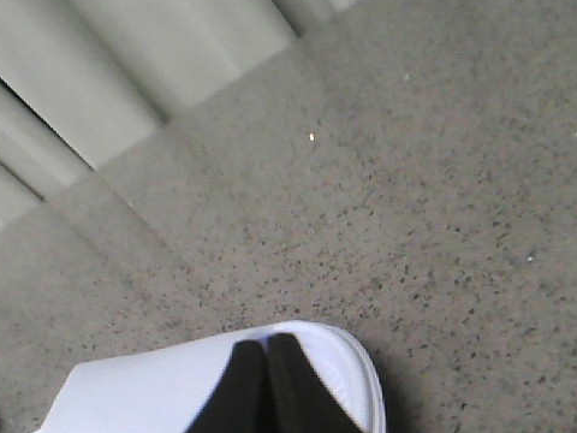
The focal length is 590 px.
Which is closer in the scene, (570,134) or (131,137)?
(570,134)

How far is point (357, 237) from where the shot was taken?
298mm

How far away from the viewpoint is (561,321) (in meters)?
0.205

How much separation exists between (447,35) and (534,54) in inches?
3.27

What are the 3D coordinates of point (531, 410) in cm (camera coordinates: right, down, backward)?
(7.6, 6.1, -18.8)

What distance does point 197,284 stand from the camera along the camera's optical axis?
13.84 inches

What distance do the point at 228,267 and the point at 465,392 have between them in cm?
17.3

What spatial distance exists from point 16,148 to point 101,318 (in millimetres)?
317

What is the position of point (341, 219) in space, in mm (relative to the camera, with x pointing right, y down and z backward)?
(29, 2, -317)

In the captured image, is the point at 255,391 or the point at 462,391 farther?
the point at 462,391

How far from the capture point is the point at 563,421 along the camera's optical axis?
0.181m

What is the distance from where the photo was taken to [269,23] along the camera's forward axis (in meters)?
0.559

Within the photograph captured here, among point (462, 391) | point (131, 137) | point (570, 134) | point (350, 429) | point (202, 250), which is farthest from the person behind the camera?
point (131, 137)

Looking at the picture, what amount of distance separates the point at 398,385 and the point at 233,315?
0.372 feet

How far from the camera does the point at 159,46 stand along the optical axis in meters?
0.573

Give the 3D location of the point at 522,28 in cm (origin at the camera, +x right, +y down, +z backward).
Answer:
(13.6, -10.9, -35.1)

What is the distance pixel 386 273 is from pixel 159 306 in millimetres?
157

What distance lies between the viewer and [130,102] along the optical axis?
1.958 feet

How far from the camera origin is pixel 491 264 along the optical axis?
0.239 m

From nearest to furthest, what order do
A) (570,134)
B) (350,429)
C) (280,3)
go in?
(350,429) → (570,134) → (280,3)

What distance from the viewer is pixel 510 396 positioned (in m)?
0.195

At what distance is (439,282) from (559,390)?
6.8 cm

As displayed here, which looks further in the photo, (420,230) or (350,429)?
(420,230)
